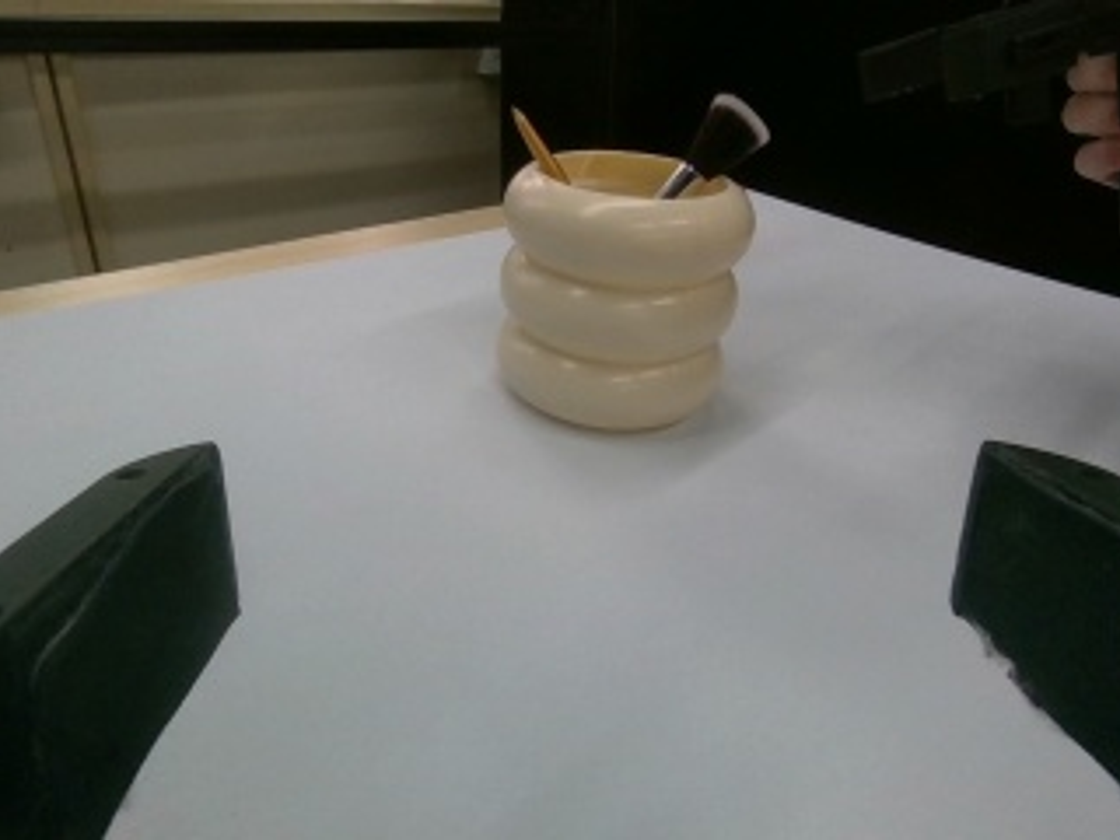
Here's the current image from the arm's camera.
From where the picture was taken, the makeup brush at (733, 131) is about 0.300 m away.
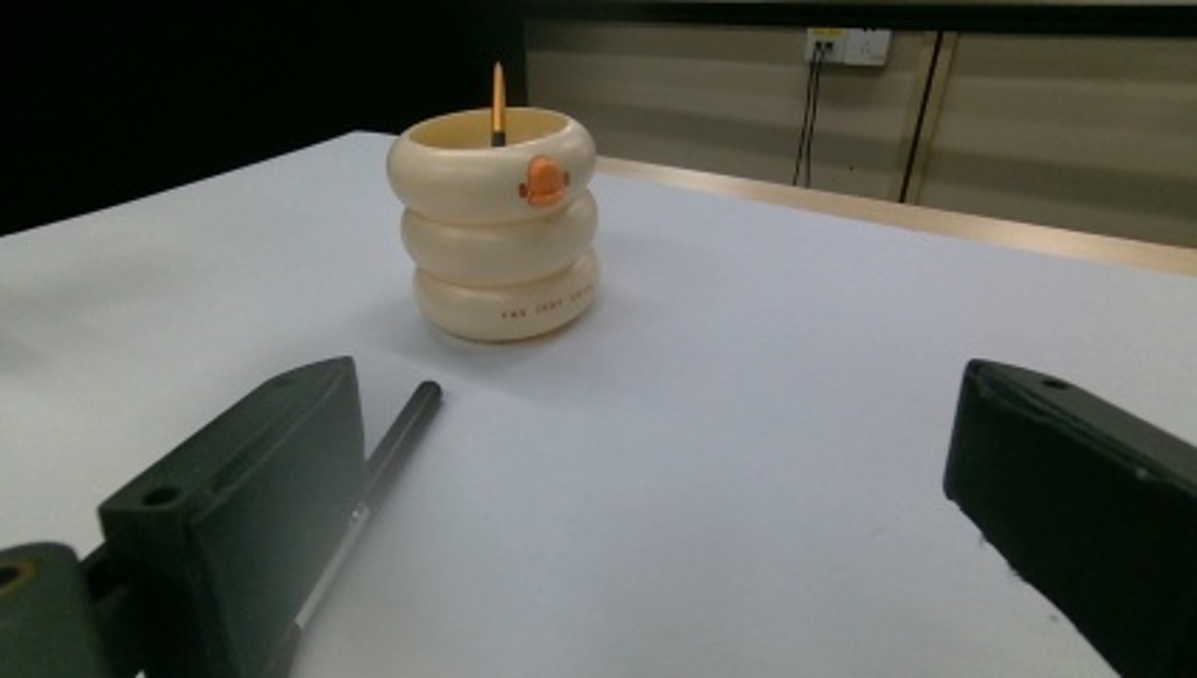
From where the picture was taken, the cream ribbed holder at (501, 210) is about 0.272 m away.
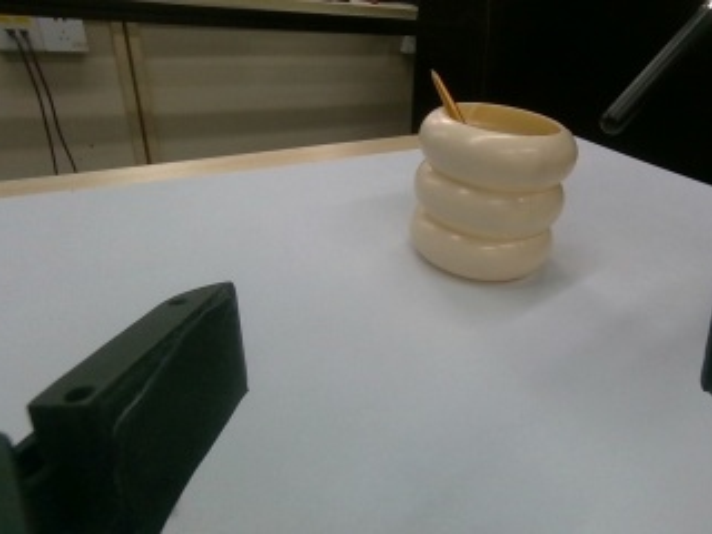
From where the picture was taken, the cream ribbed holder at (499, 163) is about 0.278 m away.
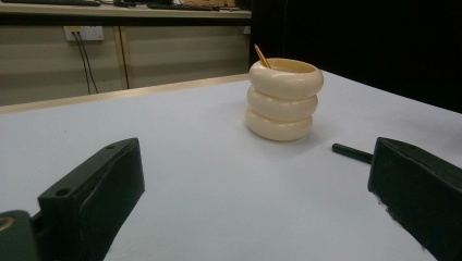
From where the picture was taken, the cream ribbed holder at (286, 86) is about 0.294 m away.
